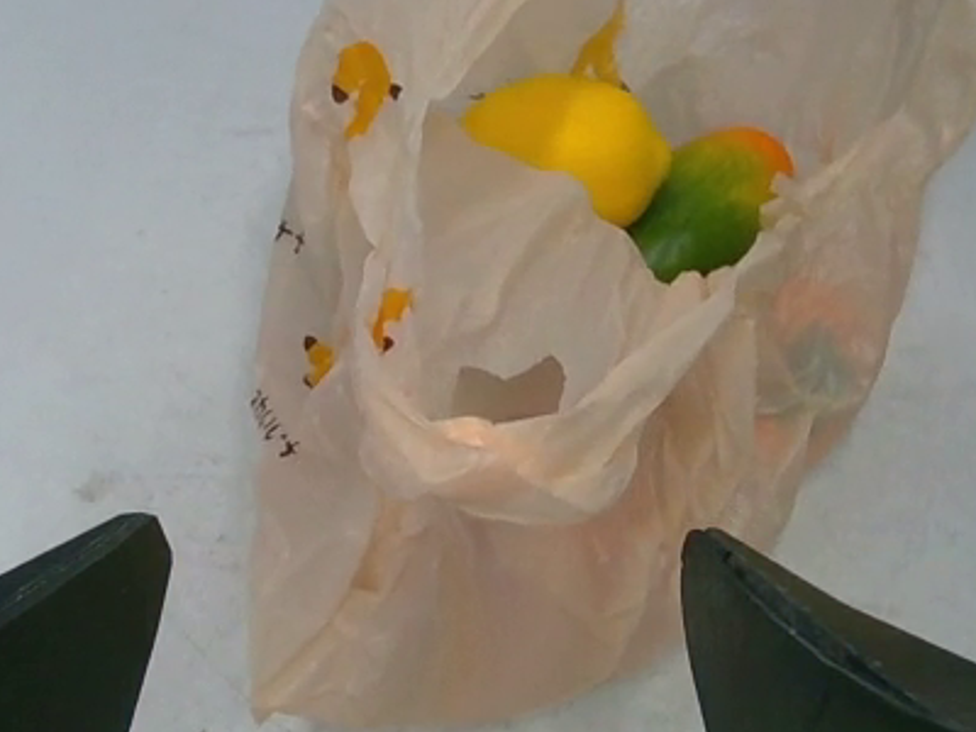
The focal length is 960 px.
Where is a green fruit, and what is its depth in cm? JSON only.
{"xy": [696, 228], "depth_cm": 39.9}
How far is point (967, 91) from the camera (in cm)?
36.8
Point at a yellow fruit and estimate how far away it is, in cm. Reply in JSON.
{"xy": [589, 130], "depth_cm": 36.5}
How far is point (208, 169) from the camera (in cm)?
51.8
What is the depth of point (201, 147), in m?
0.524
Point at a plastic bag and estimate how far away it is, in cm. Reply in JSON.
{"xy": [638, 398], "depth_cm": 20.2}
